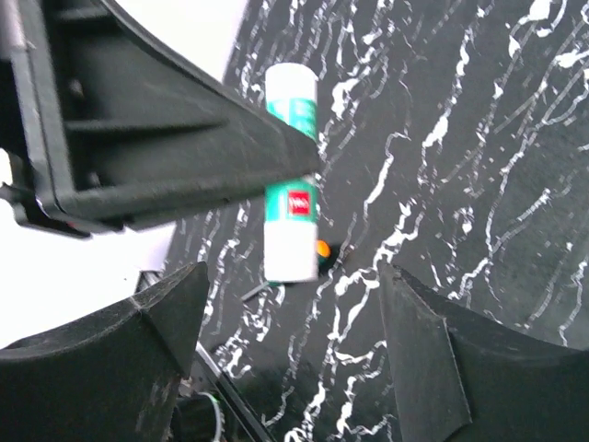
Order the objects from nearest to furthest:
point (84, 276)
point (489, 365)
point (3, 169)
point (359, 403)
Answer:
point (489, 365)
point (3, 169)
point (359, 403)
point (84, 276)

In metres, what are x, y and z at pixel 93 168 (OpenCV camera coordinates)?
(-0.062, -0.016, 0.126)

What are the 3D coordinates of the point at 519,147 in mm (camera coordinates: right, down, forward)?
(160, -52, 276)

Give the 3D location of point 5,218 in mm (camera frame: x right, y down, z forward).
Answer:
(-390, -3, 552)

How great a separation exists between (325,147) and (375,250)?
0.129m

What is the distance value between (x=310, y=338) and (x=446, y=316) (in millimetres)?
324

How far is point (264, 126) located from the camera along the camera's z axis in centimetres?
13.8

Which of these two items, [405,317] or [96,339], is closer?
[96,339]

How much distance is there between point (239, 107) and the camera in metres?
0.138

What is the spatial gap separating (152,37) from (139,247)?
23.73 inches

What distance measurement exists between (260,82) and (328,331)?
332mm

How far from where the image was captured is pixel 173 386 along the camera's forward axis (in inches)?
4.49

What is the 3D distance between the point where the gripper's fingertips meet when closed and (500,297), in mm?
193

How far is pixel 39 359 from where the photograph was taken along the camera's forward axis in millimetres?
62

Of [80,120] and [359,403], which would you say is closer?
[80,120]

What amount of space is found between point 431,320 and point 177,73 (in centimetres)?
11.1

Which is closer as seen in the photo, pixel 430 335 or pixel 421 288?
pixel 430 335

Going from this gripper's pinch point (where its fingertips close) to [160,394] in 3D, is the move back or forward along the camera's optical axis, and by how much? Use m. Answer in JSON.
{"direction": "back", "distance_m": 0.045}

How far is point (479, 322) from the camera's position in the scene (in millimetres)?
86

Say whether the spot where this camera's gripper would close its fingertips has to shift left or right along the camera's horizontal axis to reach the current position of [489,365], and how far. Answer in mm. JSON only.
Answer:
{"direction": "right", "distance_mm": 31}

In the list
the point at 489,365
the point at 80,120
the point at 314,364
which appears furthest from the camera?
the point at 314,364

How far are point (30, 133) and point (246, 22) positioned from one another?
0.533 meters

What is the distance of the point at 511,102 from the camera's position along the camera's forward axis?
0.285 metres

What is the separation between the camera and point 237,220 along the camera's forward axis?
52.3 cm

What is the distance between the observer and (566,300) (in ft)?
0.794

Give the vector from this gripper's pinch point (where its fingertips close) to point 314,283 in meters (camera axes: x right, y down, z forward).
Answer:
(0.022, 0.044, 0.257)

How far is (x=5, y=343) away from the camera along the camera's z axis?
0.612 metres
